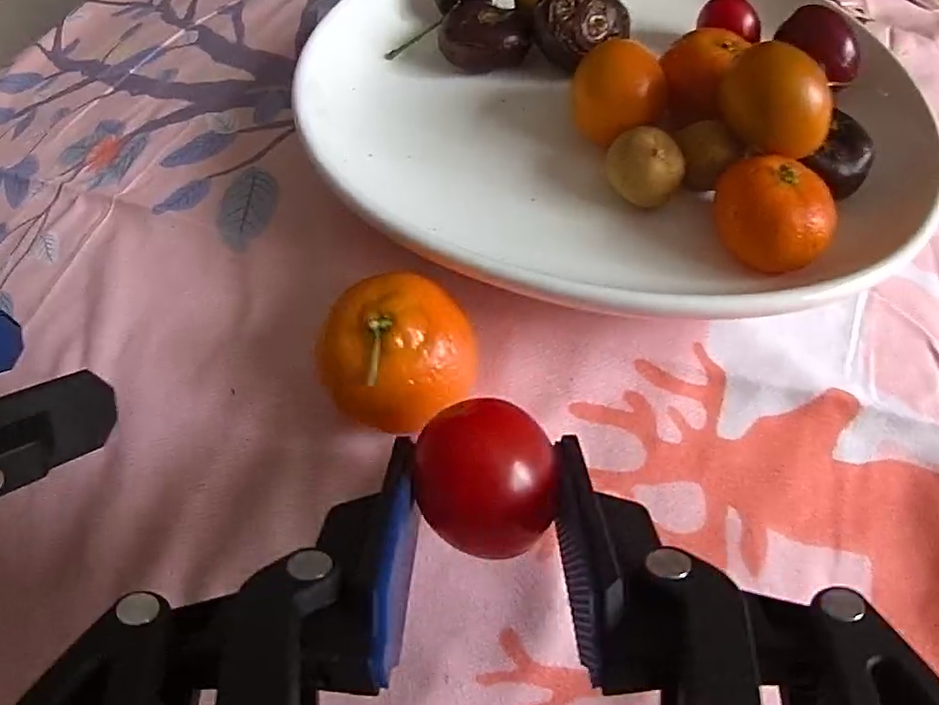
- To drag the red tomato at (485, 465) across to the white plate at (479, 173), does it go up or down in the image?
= up
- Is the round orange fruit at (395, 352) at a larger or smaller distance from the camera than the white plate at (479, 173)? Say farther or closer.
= closer
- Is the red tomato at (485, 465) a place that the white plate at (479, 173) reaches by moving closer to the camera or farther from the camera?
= closer
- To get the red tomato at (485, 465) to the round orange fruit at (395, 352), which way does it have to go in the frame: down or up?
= up
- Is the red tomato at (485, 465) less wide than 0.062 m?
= Yes
